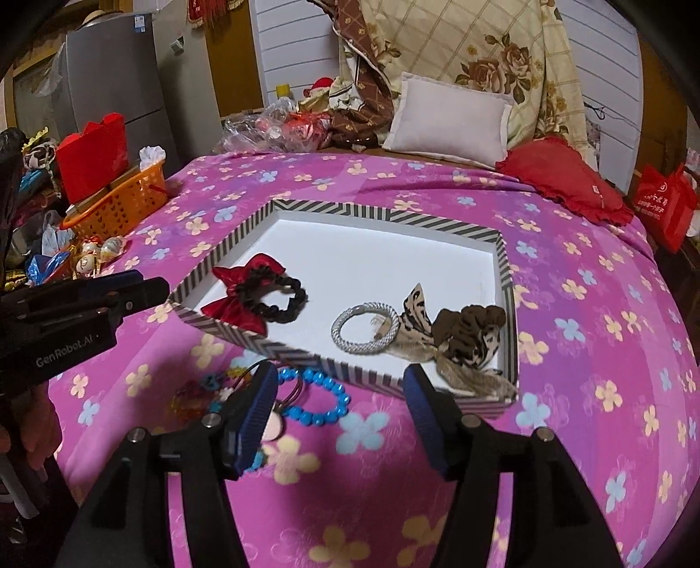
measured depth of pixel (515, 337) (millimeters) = 177
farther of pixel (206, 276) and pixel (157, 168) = pixel (157, 168)
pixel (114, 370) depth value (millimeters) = 223
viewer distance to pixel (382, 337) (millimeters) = 225
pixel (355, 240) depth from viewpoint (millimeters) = 341
